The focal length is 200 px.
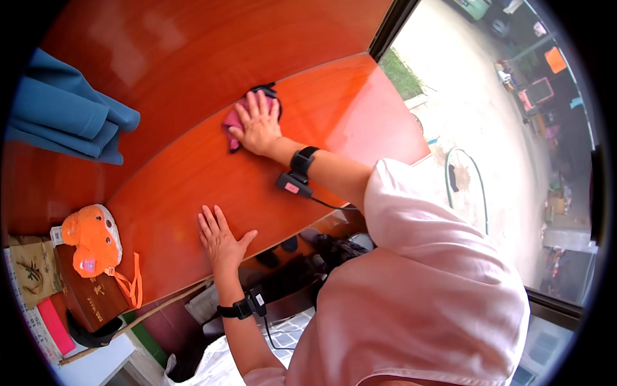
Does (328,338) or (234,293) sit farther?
(234,293)

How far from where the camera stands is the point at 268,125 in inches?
15.76

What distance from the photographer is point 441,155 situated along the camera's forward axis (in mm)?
1610

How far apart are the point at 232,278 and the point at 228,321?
0.086 m

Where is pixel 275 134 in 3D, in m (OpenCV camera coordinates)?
(-0.056, -0.125, 0.396)

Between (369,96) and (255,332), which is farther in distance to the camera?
(369,96)

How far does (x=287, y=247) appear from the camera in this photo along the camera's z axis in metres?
1.269

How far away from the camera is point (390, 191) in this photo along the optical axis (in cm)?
24.3

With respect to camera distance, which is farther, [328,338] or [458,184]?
[458,184]

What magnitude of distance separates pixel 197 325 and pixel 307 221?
3.194 feet

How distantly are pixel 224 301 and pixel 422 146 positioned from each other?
592 mm

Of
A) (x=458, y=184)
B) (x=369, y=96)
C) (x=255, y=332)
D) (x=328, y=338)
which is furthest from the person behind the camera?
(x=458, y=184)

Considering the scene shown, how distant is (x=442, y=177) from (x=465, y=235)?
187.9 centimetres

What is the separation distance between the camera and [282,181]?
1.215 feet

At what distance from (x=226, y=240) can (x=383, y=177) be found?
313mm

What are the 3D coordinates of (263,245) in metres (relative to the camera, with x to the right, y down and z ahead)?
(-0.091, 0.117, 0.449)

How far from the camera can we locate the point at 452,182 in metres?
1.596

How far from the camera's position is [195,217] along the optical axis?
1.388ft

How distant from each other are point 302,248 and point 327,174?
1.041m

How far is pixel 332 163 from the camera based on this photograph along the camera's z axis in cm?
31.8

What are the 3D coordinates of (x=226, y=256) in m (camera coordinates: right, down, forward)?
(-0.145, 0.116, 0.343)

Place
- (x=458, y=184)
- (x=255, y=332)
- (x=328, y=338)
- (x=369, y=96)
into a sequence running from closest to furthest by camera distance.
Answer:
(x=328, y=338) → (x=255, y=332) → (x=369, y=96) → (x=458, y=184)

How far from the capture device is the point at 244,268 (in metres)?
1.221
